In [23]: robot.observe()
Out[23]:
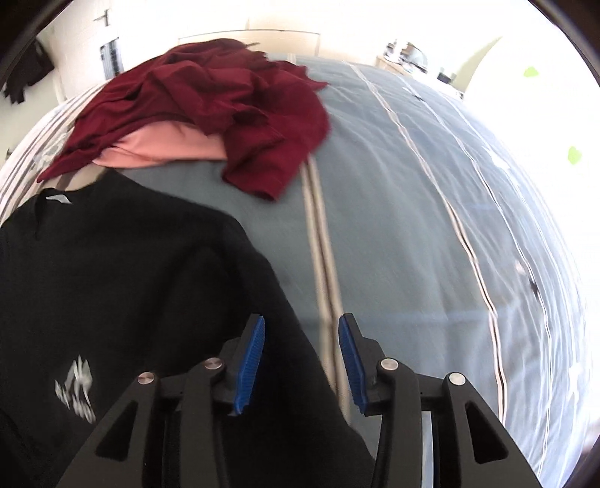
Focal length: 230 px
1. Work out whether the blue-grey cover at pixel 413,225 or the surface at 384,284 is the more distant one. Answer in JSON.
{"result": "blue-grey cover at pixel 413,225"}
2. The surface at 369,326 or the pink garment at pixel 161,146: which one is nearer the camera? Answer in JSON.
{"result": "surface at 369,326"}
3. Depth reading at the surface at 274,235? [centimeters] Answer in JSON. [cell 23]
{"result_cm": 16.9}
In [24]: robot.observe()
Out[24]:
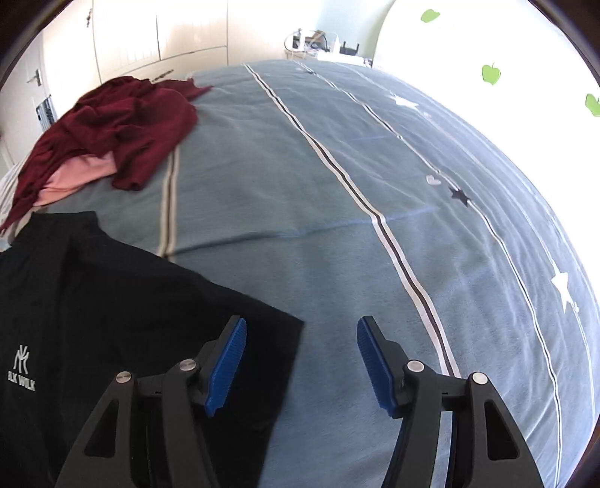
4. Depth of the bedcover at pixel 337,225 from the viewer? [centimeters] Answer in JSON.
{"result_cm": 19.0}
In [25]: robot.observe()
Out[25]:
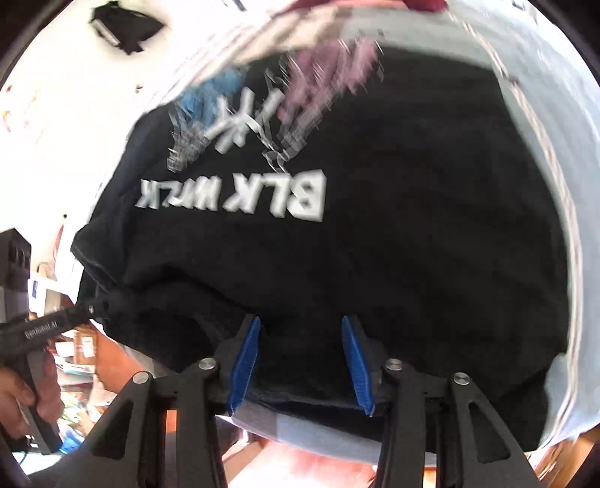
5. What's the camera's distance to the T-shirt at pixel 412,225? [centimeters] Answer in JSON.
{"result_cm": 13.2}
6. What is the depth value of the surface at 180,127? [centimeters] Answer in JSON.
{"result_cm": 21.8}
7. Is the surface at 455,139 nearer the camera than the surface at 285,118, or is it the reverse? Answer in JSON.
{"result": "surface at 455,139"}
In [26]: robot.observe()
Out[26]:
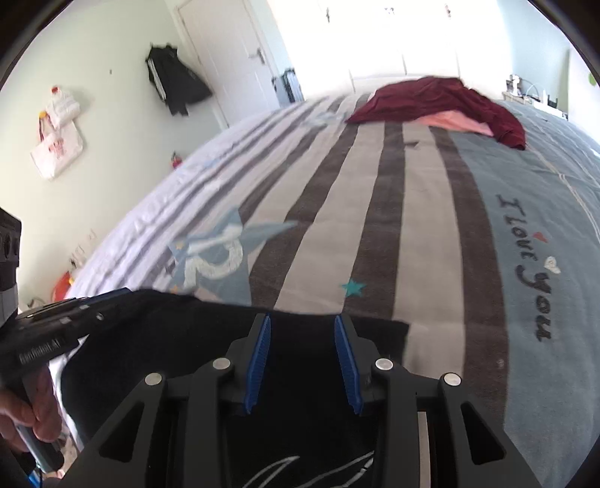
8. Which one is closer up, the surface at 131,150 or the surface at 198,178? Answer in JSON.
{"result": "surface at 198,178"}
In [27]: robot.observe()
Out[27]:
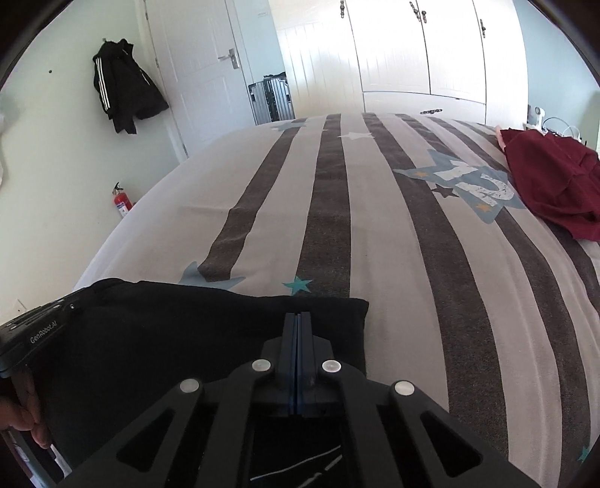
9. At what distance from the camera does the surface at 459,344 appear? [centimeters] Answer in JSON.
{"result_cm": 11.2}
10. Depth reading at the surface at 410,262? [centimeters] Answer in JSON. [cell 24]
{"result_cm": 17.5}
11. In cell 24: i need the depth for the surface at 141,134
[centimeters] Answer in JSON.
{"result_cm": 21.9}
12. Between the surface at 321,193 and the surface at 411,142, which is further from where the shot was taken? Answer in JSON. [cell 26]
{"result": "surface at 411,142"}
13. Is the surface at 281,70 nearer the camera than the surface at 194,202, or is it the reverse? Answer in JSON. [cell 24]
{"result": "surface at 194,202"}
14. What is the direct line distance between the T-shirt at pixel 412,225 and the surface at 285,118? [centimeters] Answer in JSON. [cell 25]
{"result_cm": 14.5}
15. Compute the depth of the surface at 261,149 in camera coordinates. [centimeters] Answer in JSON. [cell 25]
{"result_cm": 18.5}
